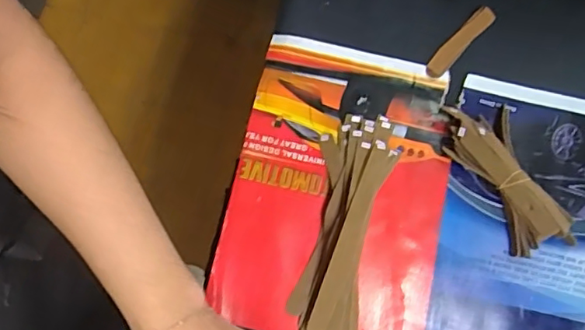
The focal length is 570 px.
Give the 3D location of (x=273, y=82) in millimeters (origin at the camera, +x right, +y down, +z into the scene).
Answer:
(-20, -83, 569)

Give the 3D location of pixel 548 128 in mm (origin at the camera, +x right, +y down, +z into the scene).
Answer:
(255, -37, 567)

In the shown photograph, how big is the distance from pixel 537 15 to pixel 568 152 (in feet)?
0.50

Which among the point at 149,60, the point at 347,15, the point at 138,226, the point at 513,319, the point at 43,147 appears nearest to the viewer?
the point at 43,147

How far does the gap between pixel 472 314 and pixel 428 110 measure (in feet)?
0.65

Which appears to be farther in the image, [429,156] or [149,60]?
[149,60]

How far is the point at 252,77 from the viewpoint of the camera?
1.36 m

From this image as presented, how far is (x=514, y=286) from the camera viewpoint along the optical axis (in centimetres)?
53.2

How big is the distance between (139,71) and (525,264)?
3.698ft

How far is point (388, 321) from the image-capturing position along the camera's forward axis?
52.1cm

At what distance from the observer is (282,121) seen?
560mm

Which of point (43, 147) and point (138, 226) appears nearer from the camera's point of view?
point (43, 147)

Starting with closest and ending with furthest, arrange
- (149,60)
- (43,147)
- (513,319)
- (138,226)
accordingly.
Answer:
(43,147) → (138,226) → (513,319) → (149,60)

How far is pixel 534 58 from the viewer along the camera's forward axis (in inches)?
24.10

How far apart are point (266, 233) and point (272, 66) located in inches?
6.60

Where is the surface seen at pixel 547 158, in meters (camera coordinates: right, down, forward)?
(0.250, -0.007, 0.561)

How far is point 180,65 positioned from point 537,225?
3.485ft

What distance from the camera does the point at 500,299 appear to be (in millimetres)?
529

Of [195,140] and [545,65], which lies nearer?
[545,65]

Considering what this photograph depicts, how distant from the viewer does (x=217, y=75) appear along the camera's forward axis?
1383 mm

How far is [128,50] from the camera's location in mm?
1420

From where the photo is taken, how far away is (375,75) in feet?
1.90

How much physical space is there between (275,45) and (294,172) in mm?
135
